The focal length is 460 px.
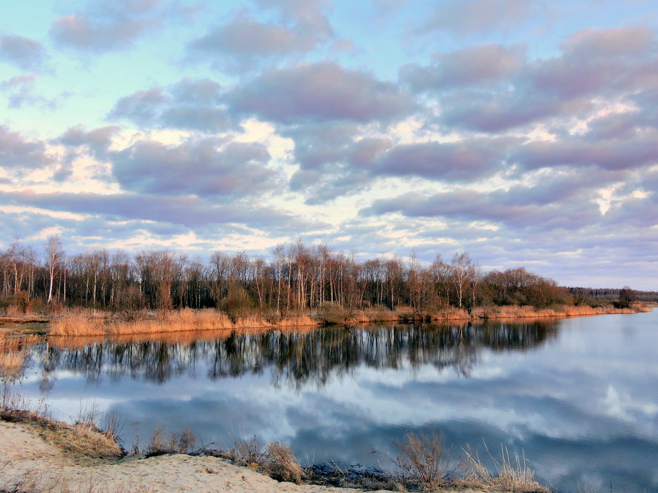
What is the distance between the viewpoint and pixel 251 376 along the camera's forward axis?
20.6m

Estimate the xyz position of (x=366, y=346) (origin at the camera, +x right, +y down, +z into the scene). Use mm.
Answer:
(2451, 6613, 30516)

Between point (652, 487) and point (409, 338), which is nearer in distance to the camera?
point (652, 487)

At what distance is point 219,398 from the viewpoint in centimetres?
1655

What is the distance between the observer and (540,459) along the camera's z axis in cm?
1046

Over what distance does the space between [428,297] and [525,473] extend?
139 feet

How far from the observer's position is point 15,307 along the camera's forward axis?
38651 mm

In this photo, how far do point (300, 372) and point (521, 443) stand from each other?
1166 centimetres

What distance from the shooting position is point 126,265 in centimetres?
6963

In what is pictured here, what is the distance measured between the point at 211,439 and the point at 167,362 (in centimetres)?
1365

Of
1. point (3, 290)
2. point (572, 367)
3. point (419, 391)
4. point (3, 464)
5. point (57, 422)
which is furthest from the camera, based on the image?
point (3, 290)

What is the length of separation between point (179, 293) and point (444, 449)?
58635 mm

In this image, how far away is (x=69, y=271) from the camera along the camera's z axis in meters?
70.7

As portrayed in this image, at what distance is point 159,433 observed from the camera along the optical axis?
10.1 meters

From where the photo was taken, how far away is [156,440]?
9.86m

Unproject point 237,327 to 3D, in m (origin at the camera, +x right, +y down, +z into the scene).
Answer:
(-7.58, 6.76, 38.39)

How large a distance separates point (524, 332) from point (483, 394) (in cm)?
2363

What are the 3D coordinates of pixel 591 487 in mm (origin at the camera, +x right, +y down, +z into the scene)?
(4997, 4597, 8873)

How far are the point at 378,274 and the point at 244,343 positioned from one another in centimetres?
4335

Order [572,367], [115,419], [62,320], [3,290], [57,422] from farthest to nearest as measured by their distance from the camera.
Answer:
[3,290], [62,320], [572,367], [115,419], [57,422]

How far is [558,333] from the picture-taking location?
3766 centimetres

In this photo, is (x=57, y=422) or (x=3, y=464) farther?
(x=57, y=422)

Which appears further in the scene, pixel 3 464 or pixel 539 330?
pixel 539 330
